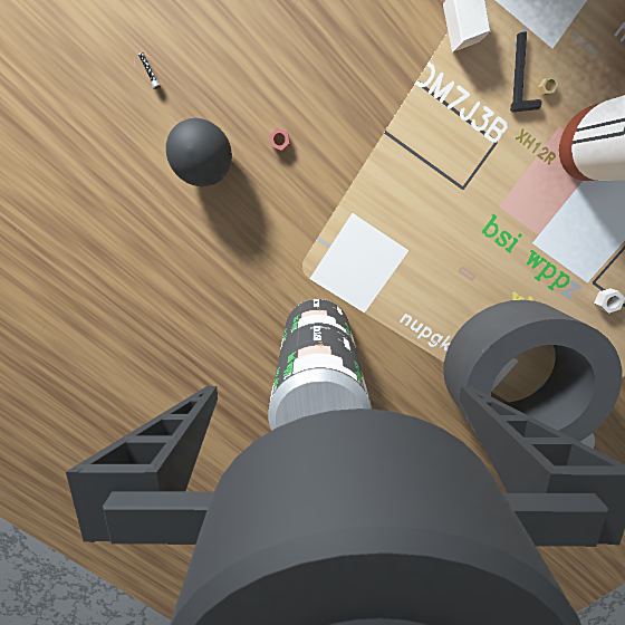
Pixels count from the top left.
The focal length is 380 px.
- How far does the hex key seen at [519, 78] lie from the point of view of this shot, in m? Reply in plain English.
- The distance from the camera to the hex key seen at [519, 78] is 0.256 metres.
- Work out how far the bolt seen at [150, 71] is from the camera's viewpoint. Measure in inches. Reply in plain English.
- Relative to the camera, the bolt seen at [150, 71] sits at a depth of 10.1 inches.
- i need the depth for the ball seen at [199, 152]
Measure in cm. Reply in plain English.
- In this image, the depth of the ball seen at [199, 152] is roughly 23.7 centimetres.
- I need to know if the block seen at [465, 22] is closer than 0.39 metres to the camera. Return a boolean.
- True
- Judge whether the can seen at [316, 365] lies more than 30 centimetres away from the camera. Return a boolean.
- False
